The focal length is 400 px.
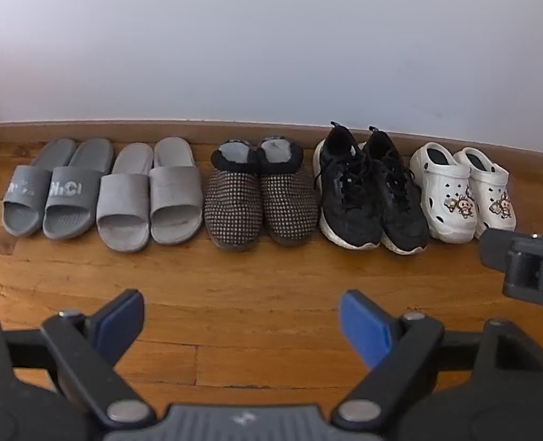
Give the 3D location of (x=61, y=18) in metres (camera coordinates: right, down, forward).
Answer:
(-0.383, -0.367, 0.558)

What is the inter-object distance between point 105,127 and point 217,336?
50.5cm

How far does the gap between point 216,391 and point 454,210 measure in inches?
19.95

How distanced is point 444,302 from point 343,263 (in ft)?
0.661

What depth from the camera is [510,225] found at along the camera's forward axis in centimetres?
64.2

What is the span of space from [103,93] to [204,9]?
283mm

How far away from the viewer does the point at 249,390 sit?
0.526m

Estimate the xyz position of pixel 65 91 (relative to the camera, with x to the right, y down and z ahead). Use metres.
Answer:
(-0.431, -0.266, 0.688)

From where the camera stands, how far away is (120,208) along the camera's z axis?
614 millimetres

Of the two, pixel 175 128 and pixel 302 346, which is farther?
pixel 175 128

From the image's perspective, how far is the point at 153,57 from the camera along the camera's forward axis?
647mm

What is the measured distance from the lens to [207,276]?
0.620m

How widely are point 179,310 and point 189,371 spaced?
10.1 cm

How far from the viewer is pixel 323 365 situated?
0.555m

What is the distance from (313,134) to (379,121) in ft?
0.485

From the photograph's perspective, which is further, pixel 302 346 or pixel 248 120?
pixel 248 120

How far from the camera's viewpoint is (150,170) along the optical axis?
0.659 meters

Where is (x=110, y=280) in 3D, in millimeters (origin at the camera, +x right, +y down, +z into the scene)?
(-267, 104, 596)

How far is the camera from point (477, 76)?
682 mm

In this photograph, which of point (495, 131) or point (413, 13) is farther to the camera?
point (495, 131)

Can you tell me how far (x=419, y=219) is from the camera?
659mm
